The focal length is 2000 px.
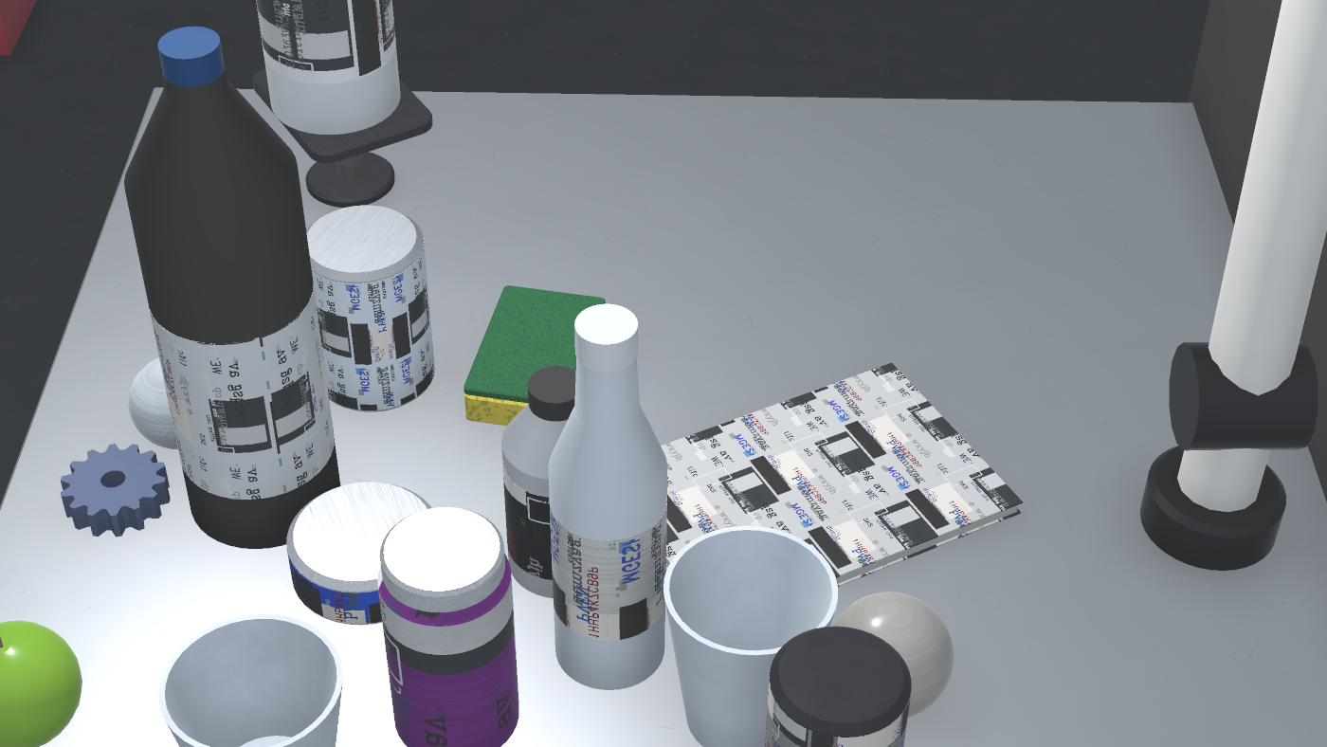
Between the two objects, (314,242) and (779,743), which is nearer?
(779,743)

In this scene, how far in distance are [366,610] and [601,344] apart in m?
0.25

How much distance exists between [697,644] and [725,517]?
19.3 centimetres

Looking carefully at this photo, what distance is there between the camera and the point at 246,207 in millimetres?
1004

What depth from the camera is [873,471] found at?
1192mm

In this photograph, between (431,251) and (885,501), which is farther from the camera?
(431,251)

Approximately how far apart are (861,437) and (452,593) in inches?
13.70

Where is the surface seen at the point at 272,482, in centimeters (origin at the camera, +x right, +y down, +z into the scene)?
(-21.9, 6.1, 112.1)

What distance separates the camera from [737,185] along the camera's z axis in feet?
4.67

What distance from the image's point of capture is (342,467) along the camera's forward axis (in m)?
1.20

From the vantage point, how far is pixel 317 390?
111.2cm

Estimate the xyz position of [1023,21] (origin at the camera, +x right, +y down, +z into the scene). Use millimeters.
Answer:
(557, -545, 3103)

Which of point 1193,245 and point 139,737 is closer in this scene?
point 139,737

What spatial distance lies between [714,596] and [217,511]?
0.30 m

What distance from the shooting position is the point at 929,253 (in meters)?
1.37

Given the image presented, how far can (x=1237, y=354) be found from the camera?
1.07m

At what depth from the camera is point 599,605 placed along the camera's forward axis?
103.2 cm
